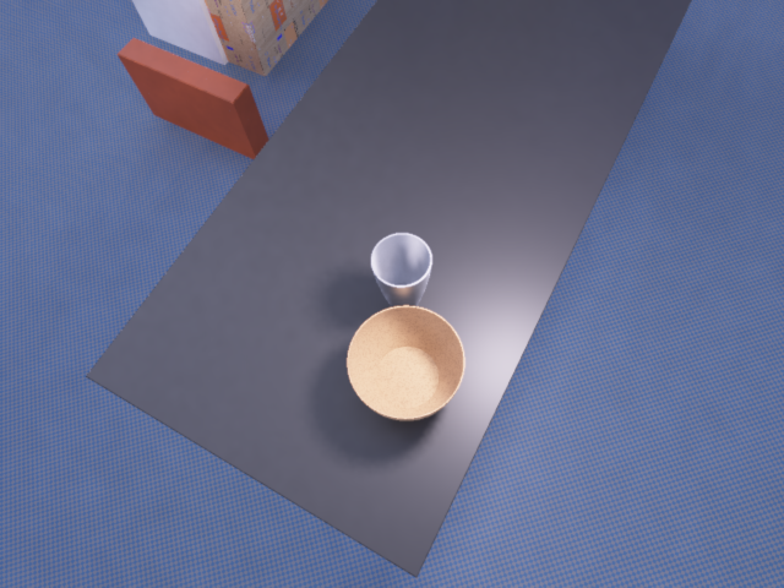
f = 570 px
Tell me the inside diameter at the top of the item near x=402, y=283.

Approximately 9 cm

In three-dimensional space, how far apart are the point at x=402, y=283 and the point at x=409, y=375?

Approximately 18 cm

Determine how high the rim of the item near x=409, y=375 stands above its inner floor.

Approximately 9 cm

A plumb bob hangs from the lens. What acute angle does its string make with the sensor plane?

Approximately 66°

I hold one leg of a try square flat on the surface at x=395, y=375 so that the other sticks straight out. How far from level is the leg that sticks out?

Approximately 90°

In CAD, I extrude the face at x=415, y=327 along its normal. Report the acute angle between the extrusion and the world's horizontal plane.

Approximately 25°

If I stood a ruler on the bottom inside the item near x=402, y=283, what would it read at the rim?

Approximately 14 cm

